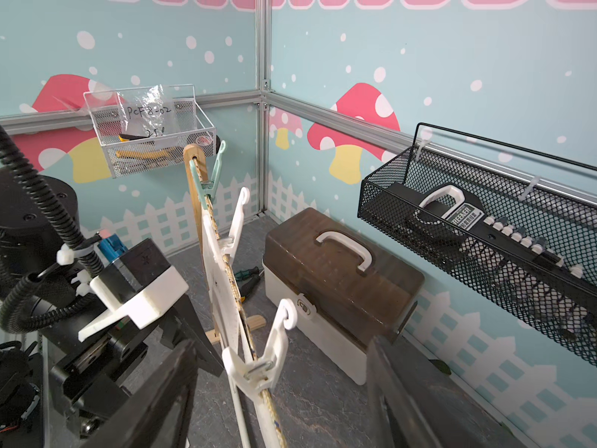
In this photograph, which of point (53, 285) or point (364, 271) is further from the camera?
point (364, 271)

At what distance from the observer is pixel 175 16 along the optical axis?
56.7 centimetres

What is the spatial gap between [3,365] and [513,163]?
0.892 meters

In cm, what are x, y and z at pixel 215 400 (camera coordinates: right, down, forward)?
(-17.3, 33.6, 50.9)

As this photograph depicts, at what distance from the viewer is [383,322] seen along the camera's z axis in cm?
44.2

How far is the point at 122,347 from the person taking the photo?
0.192 metres

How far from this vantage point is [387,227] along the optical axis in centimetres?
43.6

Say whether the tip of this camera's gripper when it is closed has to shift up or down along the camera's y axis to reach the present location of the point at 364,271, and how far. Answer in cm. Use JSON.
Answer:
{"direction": "down", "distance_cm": 4.0}

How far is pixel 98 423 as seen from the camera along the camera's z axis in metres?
0.175

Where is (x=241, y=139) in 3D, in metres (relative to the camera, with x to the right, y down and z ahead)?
(-0.202, -0.275, 0.846)

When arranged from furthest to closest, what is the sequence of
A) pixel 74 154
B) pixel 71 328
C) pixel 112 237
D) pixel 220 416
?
pixel 74 154 → pixel 220 416 → pixel 71 328 → pixel 112 237

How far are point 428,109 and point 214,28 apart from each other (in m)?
0.566

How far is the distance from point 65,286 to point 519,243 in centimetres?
53.2

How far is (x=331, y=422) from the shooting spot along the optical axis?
51.1cm

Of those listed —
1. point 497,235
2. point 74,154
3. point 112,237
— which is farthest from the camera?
point 74,154

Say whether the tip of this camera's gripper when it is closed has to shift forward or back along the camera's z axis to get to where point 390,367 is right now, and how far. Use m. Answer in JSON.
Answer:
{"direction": "back", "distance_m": 0.018}

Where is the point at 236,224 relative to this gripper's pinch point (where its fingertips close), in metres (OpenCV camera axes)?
(-0.048, -0.048, 0.123)

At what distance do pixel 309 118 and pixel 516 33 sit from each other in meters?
0.447

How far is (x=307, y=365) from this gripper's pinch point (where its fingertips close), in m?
0.552

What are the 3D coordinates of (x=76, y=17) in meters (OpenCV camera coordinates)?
(-0.449, -0.388, 0.457)

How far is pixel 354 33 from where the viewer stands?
1.808 ft

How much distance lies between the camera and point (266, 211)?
1.050 meters

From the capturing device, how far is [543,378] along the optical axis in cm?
51.0

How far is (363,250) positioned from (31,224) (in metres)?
0.526

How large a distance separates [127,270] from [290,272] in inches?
16.57

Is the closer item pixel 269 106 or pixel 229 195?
pixel 269 106

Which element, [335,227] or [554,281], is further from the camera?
[335,227]
